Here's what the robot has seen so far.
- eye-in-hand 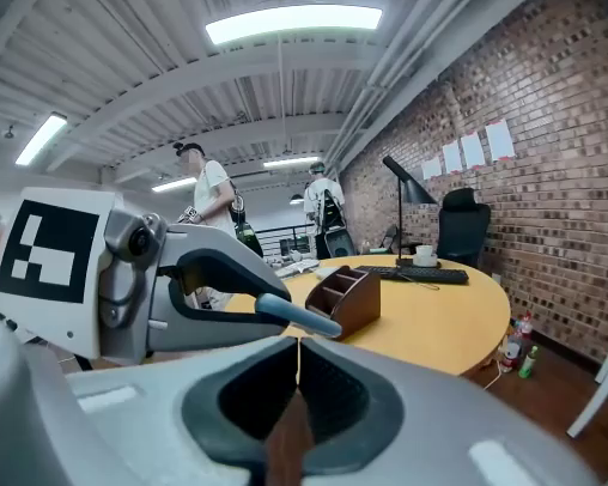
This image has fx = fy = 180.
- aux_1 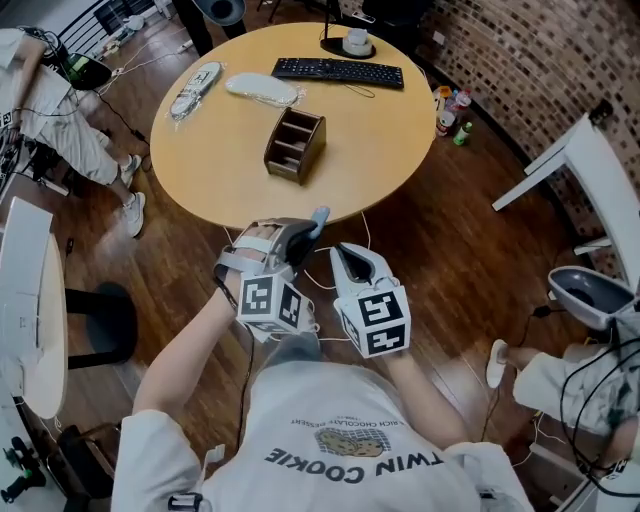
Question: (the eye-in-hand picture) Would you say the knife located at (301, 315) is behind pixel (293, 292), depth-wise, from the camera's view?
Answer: No

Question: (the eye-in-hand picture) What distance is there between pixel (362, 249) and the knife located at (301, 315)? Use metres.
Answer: About 4.27 m

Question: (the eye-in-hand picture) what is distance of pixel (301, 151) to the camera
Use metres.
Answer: About 4.55 m

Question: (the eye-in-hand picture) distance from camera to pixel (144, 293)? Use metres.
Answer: About 0.09 m

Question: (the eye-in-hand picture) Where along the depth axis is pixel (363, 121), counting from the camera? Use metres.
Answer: About 2.65 m

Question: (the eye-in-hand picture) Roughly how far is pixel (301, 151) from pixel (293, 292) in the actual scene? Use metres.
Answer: About 4.71 m

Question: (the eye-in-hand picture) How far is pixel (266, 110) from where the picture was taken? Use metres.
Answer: About 2.65 m

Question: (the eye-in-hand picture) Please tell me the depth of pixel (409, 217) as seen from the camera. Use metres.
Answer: About 2.38 m

